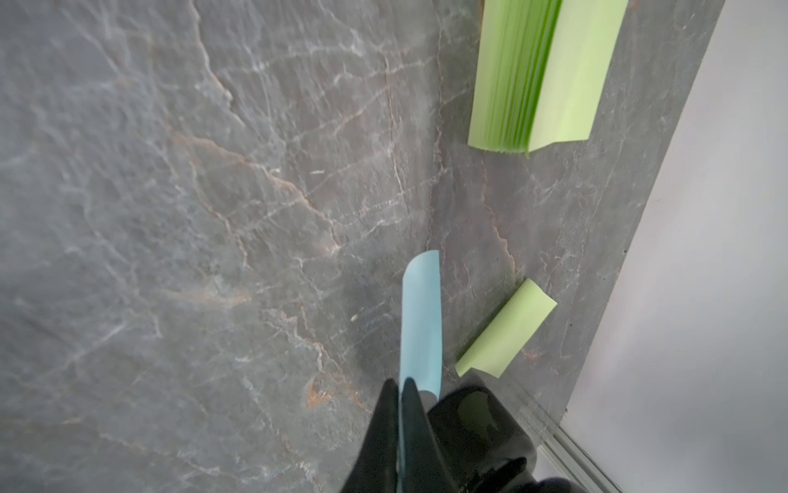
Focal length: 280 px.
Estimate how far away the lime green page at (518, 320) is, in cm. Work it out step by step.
True size ≈ 7.1 cm
Endpoints: (478, 369), (543, 291)
Size in the image = √((543 - 478)² + (369 - 291)²) = 102 px
Distance from the camera = focal length × true size / size in the image = 280 × 7.1 / 102 = 19.5 cm
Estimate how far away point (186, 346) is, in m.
0.103
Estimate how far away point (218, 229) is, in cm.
9.3
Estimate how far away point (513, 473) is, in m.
0.181
